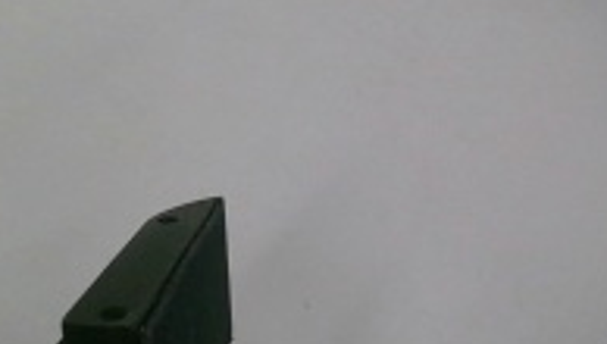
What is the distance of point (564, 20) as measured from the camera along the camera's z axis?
0.250 meters

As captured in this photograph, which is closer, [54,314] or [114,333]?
[114,333]

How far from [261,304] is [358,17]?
110 millimetres

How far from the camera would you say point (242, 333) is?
0.553 ft

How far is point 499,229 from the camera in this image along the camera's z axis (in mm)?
195

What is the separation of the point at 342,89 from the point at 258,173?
42 millimetres

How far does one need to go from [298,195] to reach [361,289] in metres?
0.033

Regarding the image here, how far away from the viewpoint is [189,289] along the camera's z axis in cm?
8.6

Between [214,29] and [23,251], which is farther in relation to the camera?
[214,29]

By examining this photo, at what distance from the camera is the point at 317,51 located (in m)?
0.224

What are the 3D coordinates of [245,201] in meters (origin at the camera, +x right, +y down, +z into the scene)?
(-0.016, 0.009, 0.189)

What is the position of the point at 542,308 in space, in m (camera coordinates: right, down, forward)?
(0.067, 0.038, 0.183)

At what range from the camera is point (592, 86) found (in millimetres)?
234

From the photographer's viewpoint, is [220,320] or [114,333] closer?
[114,333]

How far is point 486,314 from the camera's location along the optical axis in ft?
0.590

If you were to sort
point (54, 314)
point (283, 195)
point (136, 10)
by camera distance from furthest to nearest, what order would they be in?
1. point (136, 10)
2. point (283, 195)
3. point (54, 314)

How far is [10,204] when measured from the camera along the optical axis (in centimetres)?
18.0

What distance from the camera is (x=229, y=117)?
0.670 ft

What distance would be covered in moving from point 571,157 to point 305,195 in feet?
0.292

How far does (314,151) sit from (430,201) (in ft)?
0.121

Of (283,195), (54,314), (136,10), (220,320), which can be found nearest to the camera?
(220,320)

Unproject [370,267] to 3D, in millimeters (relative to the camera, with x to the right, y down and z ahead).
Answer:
(19, 26, 183)
